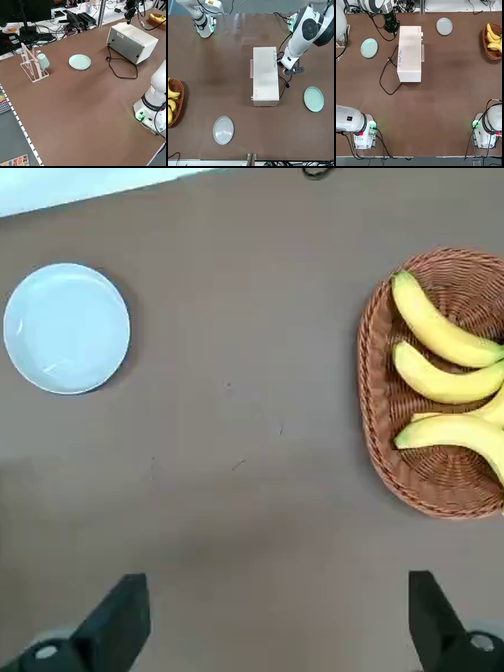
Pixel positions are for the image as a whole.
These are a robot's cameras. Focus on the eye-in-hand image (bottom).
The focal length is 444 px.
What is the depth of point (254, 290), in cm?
63.6
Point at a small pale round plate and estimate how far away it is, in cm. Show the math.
Pixel: (66, 326)
Endpoints: (20, 282), (112, 374)
Apparent span = √((112 − 20)² + (374 − 282)²) = 130 px
Actual span ≈ 18.8 cm
Depth = focal length × actual span ÷ apparent span = 444 × 18.8 ÷ 130 = 64.2 cm
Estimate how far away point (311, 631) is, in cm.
64.8
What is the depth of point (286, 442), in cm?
64.1
